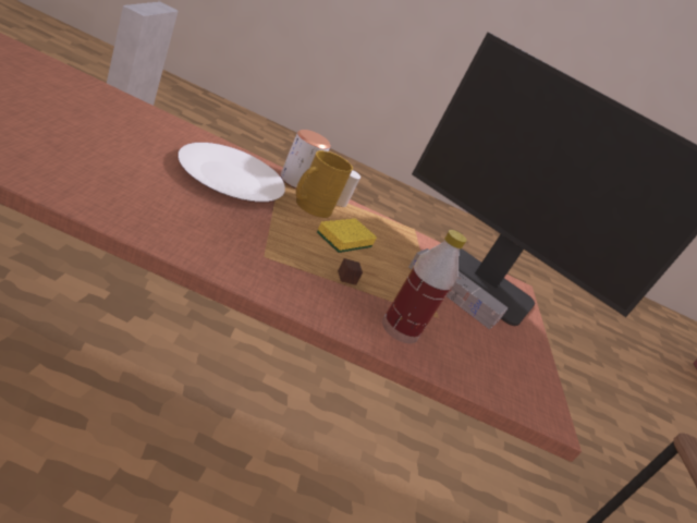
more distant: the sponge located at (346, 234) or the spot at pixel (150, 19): the spot at pixel (150, 19)
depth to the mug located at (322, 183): 108.5cm
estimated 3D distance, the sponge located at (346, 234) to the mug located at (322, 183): 11.6cm
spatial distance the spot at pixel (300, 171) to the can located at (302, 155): 3.5cm
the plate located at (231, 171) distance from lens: 111.6cm
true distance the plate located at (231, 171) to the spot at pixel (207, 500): 74.9cm
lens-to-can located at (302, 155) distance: 114.7cm
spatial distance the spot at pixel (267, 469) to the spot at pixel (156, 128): 86.4cm
